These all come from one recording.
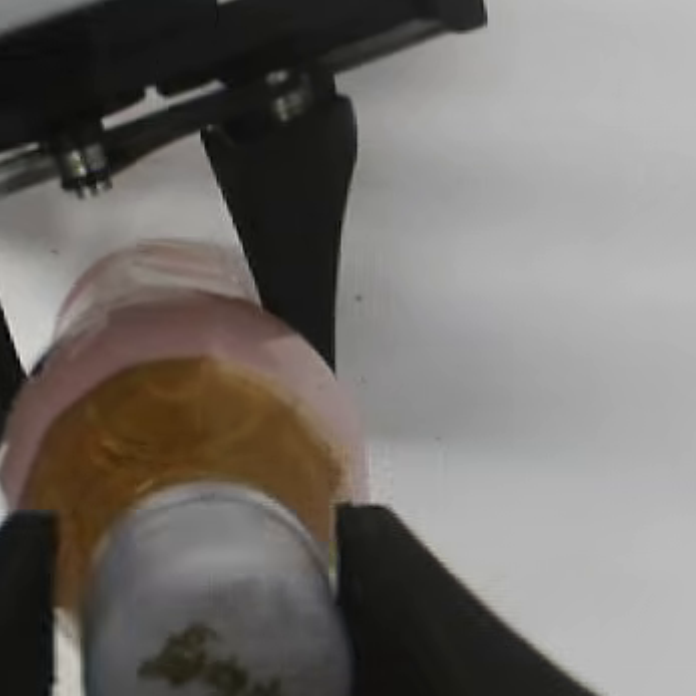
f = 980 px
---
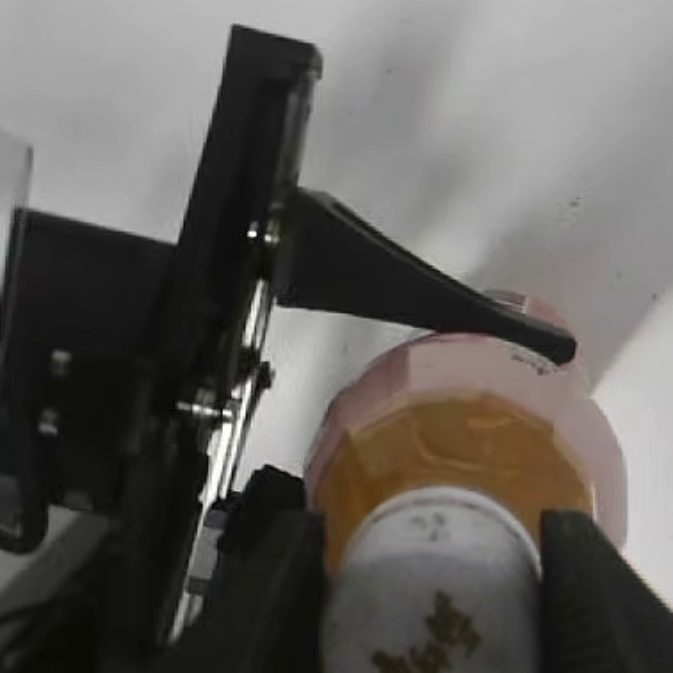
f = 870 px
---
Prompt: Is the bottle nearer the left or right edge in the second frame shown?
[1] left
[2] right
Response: [2]

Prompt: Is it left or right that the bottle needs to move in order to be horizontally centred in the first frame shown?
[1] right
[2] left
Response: [1]

